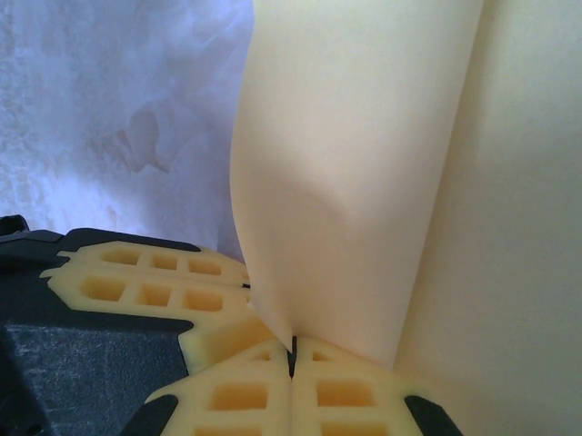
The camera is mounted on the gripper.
Say the depth of the spot at pixel 254,311. Roughly is fine. Write numbers in words.
Answer:
nine centimetres
Depth of the spot at pixel 205,165 from the viewer? Roughly is fine. Write numbers in words.
Answer:
thirteen centimetres
What's the distance to the spot at pixel 295,43 from the camera position? Roughly is fine. Write numbers in words.
Answer:
nine centimetres
If you measured from the camera, how much farther would the spot at pixel 135,209 be than the spot at pixel 471,84? Roughly is fine. Write numbers in words.
Answer:
eleven centimetres
How far is the spot at pixel 535,364 from the spot at pixel 135,209? Roughly is fine. Write numbers in words.
Answer:
seventeen centimetres
how far the spot at pixel 205,165 from the spot at pixel 295,43
Roughly is fine. Write numbers in words.
Answer:
six centimetres
How far does the spot at pixel 187,324 lie from the point of view of this shot? Roughly is fine. Write numbers in words.
Answer:
eight centimetres
